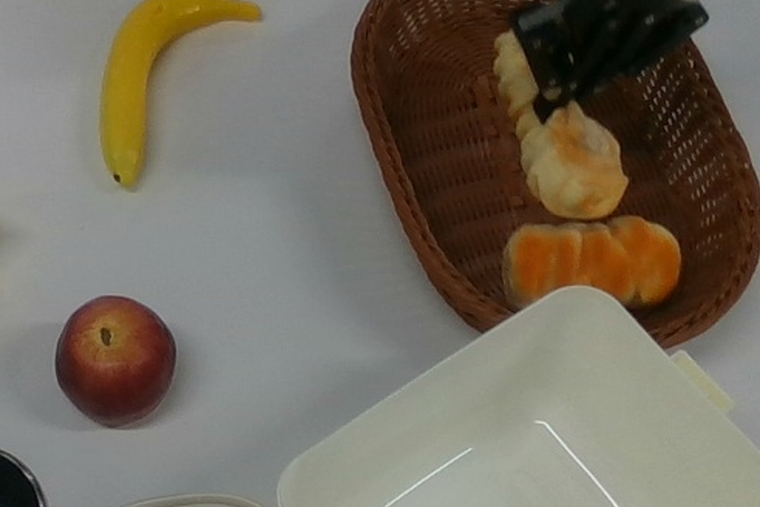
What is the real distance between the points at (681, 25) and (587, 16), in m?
0.078
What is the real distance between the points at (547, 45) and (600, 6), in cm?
3.6
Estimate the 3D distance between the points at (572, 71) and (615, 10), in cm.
5.2
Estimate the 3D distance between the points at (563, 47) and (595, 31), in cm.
4.3
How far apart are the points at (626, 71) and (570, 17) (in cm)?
8.2
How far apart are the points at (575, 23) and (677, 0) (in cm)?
6.0
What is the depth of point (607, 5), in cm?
81.2
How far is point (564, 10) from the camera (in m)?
0.815
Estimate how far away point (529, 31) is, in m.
0.818
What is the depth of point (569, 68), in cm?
86.6
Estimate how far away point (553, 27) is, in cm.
82.6
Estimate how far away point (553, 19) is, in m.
0.820
